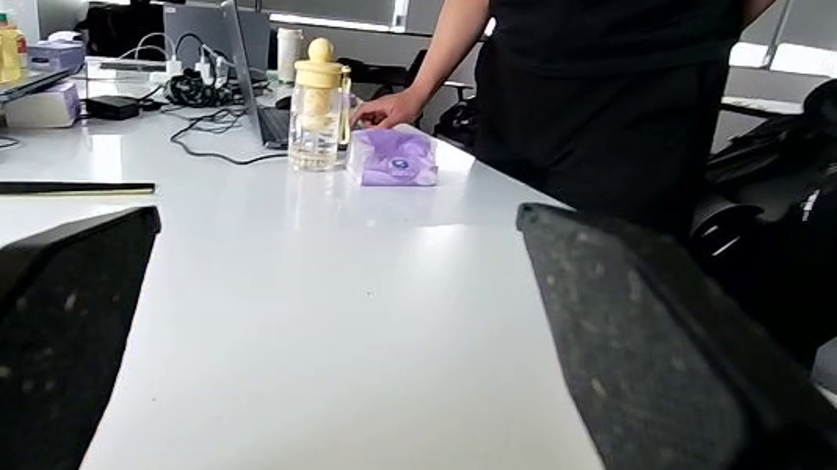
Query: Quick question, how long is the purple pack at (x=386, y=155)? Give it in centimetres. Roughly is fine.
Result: ~12 cm.
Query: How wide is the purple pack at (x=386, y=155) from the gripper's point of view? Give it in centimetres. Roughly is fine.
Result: ~8 cm.
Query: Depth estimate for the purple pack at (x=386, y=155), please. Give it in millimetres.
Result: ~667 mm.
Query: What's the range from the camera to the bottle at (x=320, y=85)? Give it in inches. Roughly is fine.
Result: ~26 in.
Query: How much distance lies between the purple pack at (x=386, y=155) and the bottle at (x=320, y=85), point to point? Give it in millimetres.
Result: ~136 mm.
